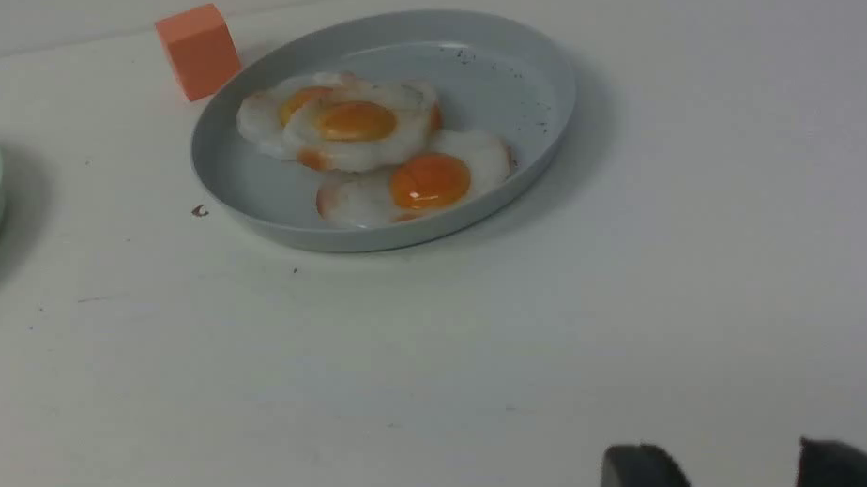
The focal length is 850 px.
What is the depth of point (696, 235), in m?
0.339
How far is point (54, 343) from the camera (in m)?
0.360
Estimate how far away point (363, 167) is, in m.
0.390
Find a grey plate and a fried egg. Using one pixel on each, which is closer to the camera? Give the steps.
Grey plate: at (494, 64), depth ≈ 45.0 cm
Fried egg: at (460, 169), depth ≈ 37.9 cm
Comparison: 37.9 < 45.0
Answer: fried egg
